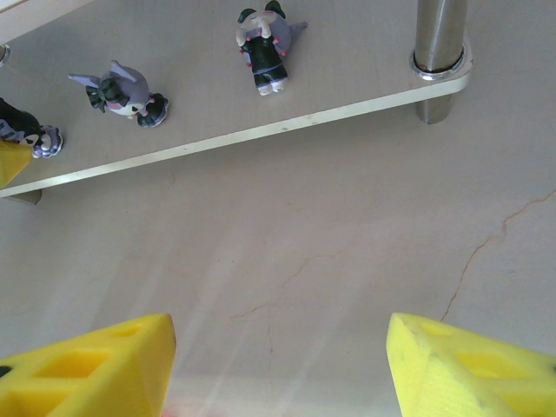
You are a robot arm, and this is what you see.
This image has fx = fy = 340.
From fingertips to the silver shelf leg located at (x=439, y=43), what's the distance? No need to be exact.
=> 18 centimeters.
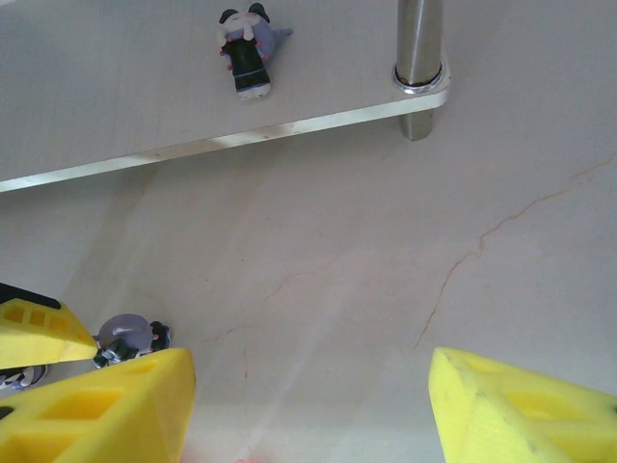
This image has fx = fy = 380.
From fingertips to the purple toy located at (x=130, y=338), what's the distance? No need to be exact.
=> 21 centimeters.
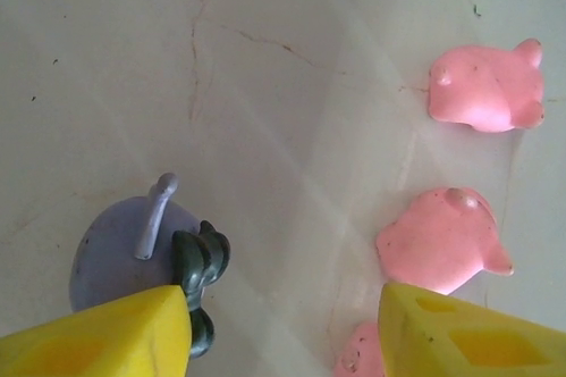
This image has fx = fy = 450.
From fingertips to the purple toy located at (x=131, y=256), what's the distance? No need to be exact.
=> 3 centimeters.
